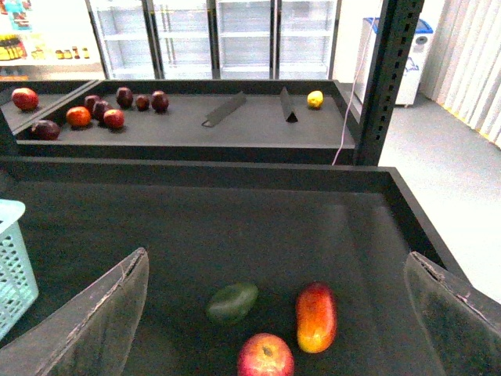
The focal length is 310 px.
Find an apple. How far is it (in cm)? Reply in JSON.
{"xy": [266, 356], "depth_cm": 41.3}
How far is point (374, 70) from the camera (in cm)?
71.0
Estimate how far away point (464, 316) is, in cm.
7.5
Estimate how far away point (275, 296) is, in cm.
54.8
